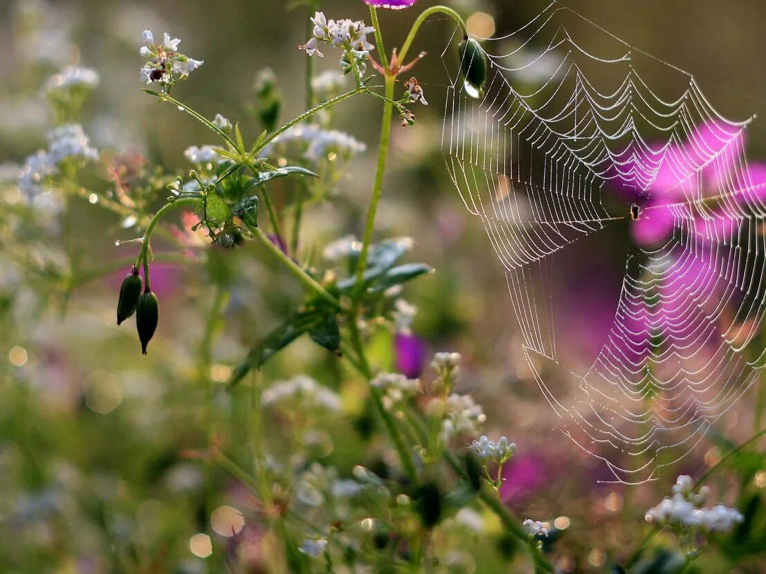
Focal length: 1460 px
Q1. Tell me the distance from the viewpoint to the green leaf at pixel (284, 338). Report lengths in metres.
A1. The camera sees the green leaf at pixel (284, 338) at a depth of 0.290 metres.

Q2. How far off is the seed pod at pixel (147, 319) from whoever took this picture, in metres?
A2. The seed pod at pixel (147, 319) has a depth from the camera of 0.270 metres.

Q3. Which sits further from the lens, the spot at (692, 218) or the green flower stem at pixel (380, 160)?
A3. Comparing how far the green flower stem at pixel (380, 160) and the spot at (692, 218) are from the camera, the farther is the spot at (692, 218).

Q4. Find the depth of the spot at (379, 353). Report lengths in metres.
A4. The distance from the camera to the spot at (379, 353) is 0.355 metres.

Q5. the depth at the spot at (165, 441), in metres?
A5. Looking through the camera, the spot at (165, 441) is about 0.421 metres away.

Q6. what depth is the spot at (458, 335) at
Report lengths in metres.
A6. The spot at (458, 335) appears at a camera distance of 0.433 metres.

